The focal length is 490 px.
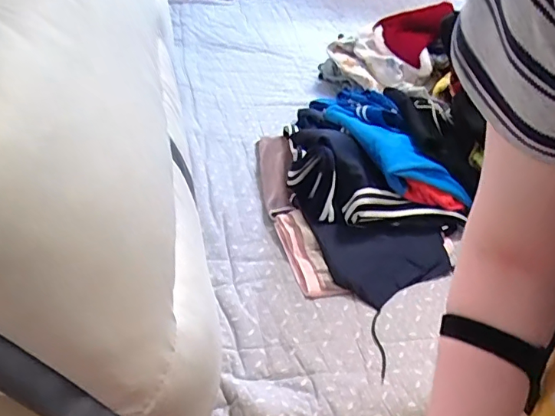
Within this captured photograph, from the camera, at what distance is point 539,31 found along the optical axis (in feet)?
0.84

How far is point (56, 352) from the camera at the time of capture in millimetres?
346

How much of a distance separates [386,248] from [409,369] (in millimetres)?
241

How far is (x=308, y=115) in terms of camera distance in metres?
1.26

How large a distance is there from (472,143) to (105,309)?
969mm

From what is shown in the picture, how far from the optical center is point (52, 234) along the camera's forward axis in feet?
1.11

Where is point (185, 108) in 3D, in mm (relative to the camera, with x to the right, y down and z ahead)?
(-236, -256, 1283)

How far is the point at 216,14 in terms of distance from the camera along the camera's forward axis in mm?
1789

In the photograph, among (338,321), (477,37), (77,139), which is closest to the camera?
(477,37)

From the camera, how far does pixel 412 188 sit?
975 mm

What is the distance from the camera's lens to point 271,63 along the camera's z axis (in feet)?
5.28

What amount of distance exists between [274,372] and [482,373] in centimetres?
46.5

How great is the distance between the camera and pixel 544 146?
0.955 ft

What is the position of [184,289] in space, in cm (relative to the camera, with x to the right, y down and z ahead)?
(-10.5, 9.3, 55.0)

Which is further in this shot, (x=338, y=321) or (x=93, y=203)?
(x=338, y=321)

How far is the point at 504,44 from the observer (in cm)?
28.5

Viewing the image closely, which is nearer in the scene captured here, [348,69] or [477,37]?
[477,37]

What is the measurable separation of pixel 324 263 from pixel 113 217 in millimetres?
580

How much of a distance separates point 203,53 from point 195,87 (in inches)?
7.68

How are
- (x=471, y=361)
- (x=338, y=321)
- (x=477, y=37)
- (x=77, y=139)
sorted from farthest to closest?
(x=338, y=321) → (x=77, y=139) → (x=471, y=361) → (x=477, y=37)

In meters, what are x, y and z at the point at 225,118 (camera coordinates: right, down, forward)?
(-0.139, -0.242, 1.340)

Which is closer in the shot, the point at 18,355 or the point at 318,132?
the point at 18,355

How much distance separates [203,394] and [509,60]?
430 mm
